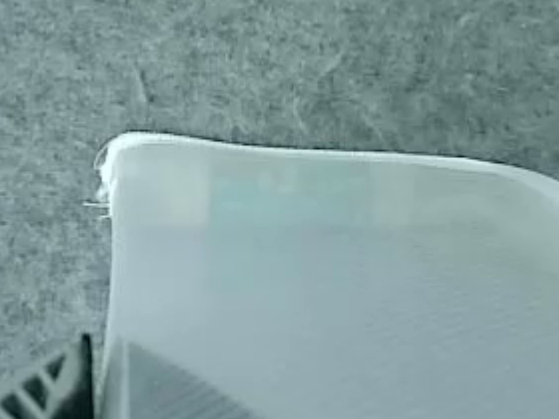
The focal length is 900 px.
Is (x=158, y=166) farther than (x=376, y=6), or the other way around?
(x=376, y=6)

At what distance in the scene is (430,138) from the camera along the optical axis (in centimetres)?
31.3

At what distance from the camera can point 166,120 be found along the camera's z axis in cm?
30.4

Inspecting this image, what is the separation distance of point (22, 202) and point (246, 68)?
0.089m

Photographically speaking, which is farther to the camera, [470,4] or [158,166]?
[470,4]

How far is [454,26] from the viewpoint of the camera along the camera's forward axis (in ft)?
1.070

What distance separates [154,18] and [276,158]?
0.221ft

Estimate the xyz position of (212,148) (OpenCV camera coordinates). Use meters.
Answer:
(-0.022, -0.020, 0.297)

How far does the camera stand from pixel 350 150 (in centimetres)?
30.8

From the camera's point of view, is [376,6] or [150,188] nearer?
[150,188]

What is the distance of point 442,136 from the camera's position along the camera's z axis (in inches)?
12.35

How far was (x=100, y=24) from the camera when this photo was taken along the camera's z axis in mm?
312

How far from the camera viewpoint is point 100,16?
0.313 metres

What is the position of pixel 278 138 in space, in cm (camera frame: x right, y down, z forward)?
(0.0, -2.4, 30.7)

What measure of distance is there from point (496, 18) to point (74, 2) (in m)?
0.147

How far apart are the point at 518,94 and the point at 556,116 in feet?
0.048

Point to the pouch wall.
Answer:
(410, 324)

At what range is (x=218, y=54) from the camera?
0.313 meters
